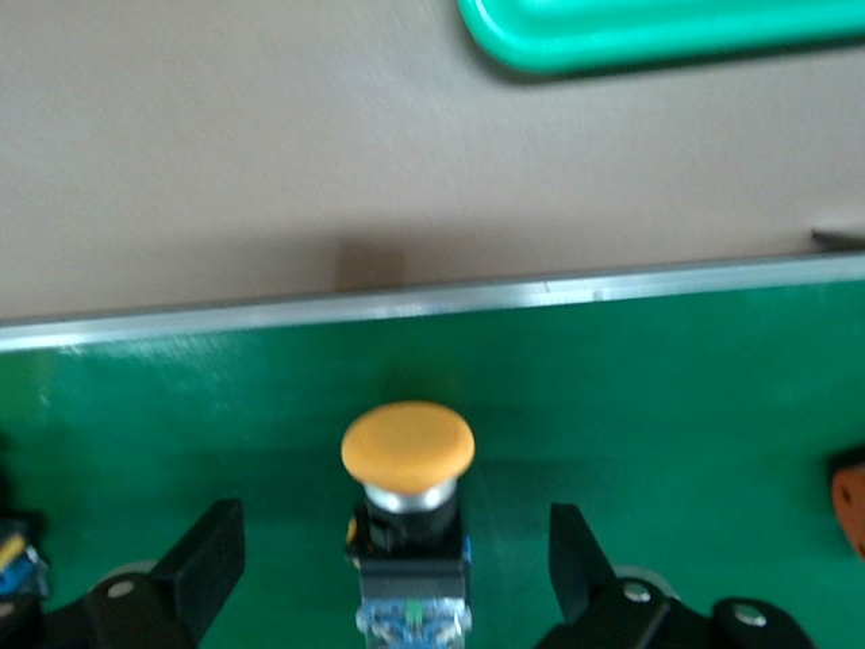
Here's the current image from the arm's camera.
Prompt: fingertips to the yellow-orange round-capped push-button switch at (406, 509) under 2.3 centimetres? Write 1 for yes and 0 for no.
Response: 1

